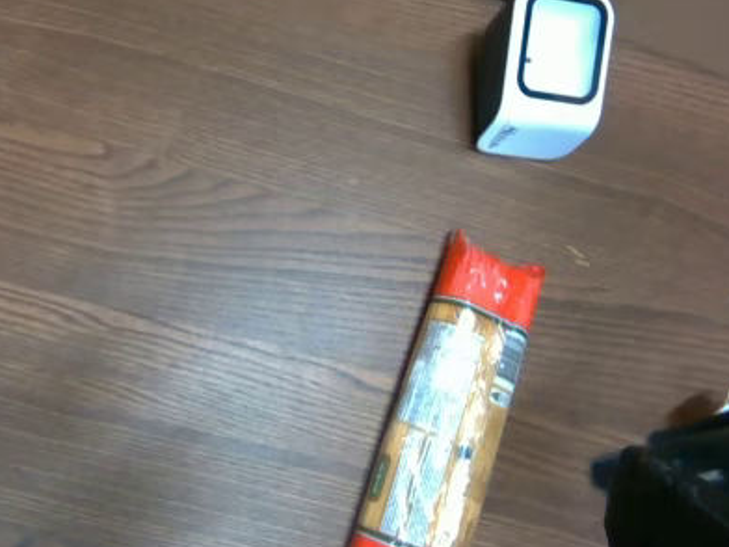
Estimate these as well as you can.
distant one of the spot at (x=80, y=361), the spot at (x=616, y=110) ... the spot at (x=616, y=110)
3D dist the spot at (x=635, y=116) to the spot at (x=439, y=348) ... 0.318 m
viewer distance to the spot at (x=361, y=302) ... 0.483 m
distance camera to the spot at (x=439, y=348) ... 0.479 m
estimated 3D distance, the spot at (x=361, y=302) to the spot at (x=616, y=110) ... 0.323 m
